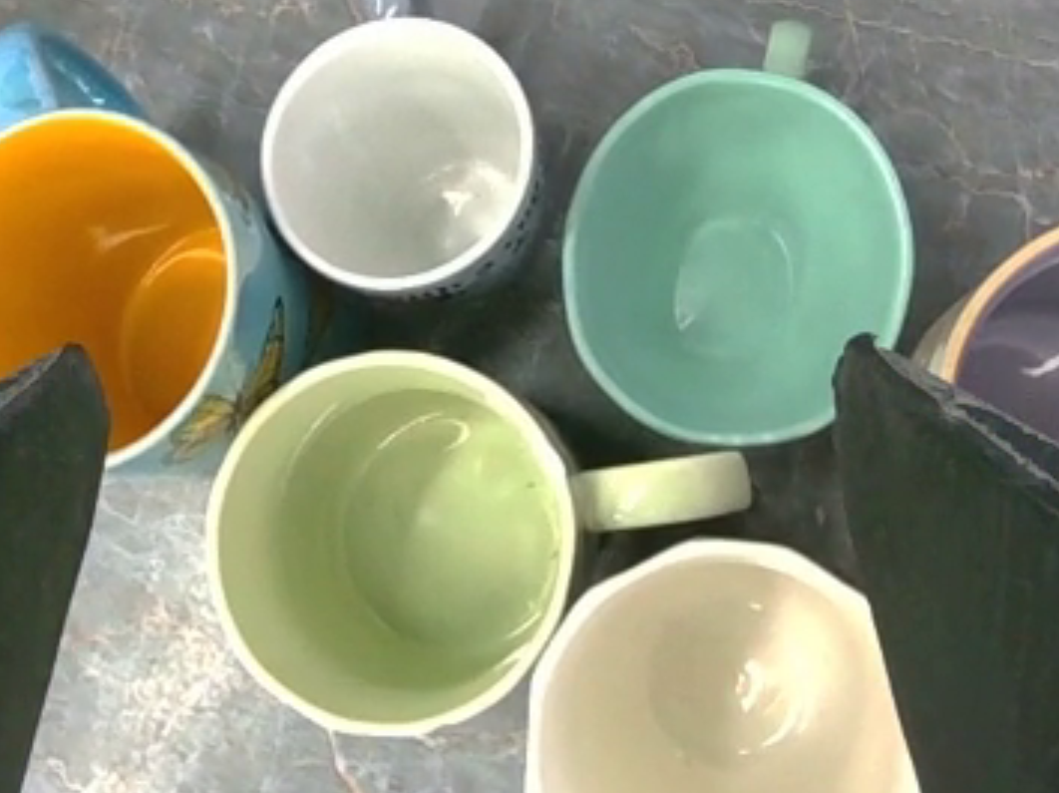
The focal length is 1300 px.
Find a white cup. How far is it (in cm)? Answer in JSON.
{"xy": [402, 124], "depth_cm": 34.3}
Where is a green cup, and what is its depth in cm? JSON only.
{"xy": [734, 228], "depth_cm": 37.8}
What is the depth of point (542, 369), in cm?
38.7
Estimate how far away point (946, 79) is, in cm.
38.1
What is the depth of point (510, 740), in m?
0.368
